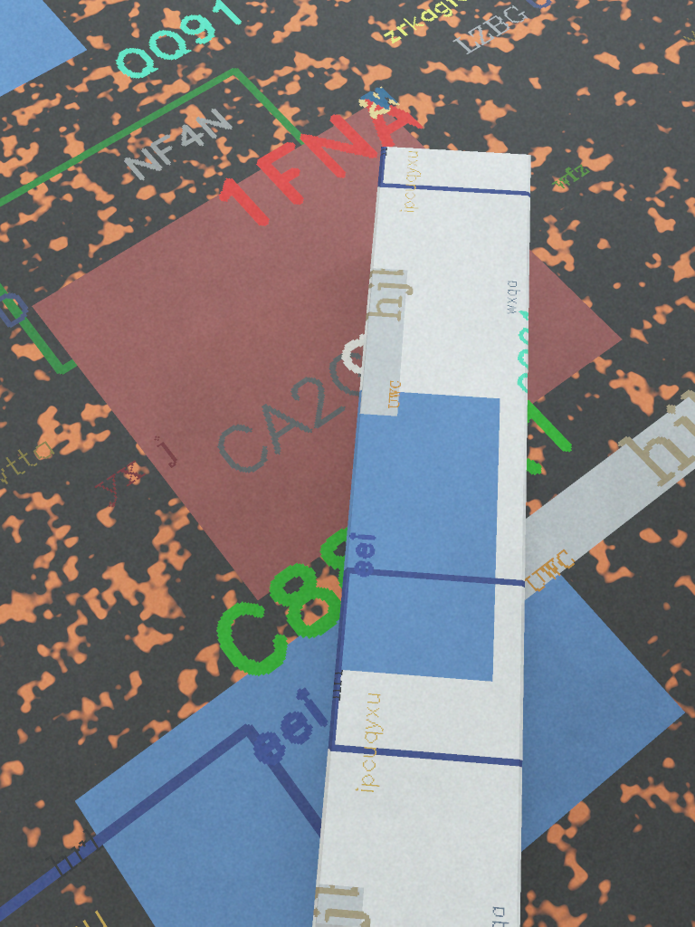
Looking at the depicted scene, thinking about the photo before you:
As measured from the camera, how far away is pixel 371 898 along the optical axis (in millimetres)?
227

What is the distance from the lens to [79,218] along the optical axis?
36.0 centimetres

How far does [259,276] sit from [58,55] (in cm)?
11.9

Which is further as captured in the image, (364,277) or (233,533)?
(364,277)

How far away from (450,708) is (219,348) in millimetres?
143

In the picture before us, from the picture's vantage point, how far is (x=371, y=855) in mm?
230

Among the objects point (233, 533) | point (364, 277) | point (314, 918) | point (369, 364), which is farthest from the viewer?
point (364, 277)

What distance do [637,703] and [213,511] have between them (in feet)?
0.412

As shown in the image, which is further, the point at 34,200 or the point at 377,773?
the point at 34,200

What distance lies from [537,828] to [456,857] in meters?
0.054

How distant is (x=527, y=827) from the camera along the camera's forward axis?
27.7 centimetres

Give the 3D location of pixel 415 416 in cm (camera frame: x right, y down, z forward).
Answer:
(1.7, -1.1, 27.4)

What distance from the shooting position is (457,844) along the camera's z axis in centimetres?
23.1

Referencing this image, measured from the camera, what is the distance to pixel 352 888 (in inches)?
8.96

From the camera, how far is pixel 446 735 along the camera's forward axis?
0.241 m

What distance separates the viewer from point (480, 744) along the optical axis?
24.0 cm

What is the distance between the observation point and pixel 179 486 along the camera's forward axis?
1.046ft

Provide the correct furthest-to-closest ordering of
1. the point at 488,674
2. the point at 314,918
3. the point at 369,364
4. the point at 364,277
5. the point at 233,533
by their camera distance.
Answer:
the point at 364,277, the point at 233,533, the point at 369,364, the point at 488,674, the point at 314,918

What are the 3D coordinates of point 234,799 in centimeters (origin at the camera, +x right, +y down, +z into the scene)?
(-2.8, 8.4, 28.1)

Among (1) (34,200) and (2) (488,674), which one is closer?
(2) (488,674)

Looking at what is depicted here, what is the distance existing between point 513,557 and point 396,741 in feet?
0.166

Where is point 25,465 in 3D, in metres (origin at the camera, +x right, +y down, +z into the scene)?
(-0.093, 0.001, 0.322)

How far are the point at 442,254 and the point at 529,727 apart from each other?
12.5 centimetres
